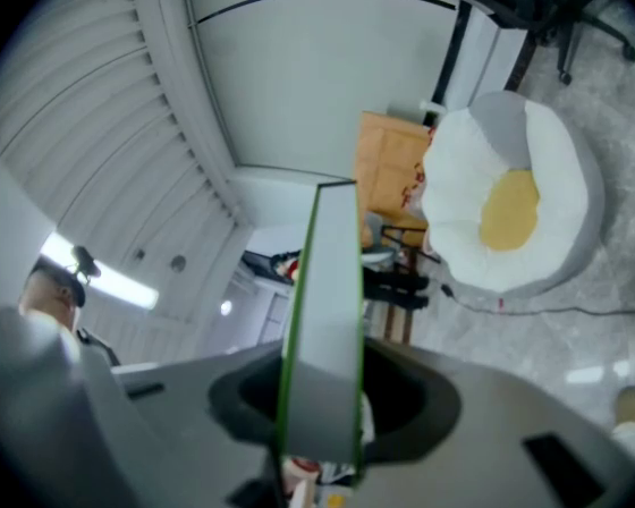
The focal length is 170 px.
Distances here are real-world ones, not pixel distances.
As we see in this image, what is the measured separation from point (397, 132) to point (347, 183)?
133.9 centimetres

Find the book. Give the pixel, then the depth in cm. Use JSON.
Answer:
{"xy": [324, 312], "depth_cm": 8.8}

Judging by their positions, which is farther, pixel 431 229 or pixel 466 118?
pixel 431 229

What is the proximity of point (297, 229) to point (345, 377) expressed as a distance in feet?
8.841

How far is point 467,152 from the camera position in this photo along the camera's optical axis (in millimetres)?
535

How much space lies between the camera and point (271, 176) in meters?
1.957

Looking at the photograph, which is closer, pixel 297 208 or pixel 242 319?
pixel 297 208

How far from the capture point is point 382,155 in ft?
4.037

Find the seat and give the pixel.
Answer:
(515,199)

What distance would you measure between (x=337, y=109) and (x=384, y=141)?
526mm

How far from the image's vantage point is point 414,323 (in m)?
1.551

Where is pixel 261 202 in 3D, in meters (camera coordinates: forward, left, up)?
(2.360, 0.813, 0.740)

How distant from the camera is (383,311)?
2153mm

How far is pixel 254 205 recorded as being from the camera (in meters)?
2.489

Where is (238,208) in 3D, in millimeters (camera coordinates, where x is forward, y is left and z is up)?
(2543, 1248, 720)

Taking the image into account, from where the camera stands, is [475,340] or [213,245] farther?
[213,245]

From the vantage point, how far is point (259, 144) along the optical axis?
1754 millimetres

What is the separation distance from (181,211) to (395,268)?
9.081ft

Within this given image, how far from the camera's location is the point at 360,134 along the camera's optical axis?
1148mm
